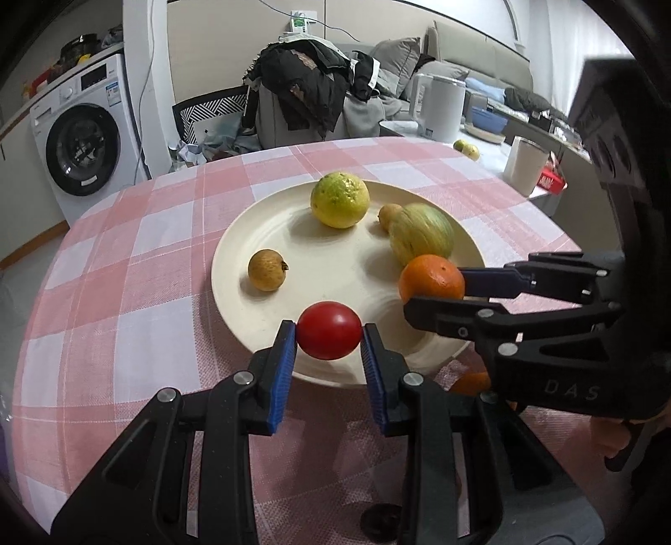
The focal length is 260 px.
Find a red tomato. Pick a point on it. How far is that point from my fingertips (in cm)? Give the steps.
Where the fingertips would meet: pixel (327, 330), depth ≈ 13.1 cm
Red tomato: pixel (328, 330), depth ≈ 10.9 cm
Forward = object depth − fingertip depth = 10.9 − 13.1 = -2.2 cm
Right of the fingertips ≈ 0.1 cm
Down from the fingertips ≈ -0.6 cm
Total distance = √(forward² + right² + down²) = √((-2.2)² + 0.1² + (-0.6)²) = 2.3 cm
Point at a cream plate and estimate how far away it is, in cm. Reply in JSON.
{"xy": [326, 268], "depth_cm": 19.3}
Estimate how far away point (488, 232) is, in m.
0.24
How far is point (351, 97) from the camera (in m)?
1.00
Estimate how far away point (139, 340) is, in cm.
14.6
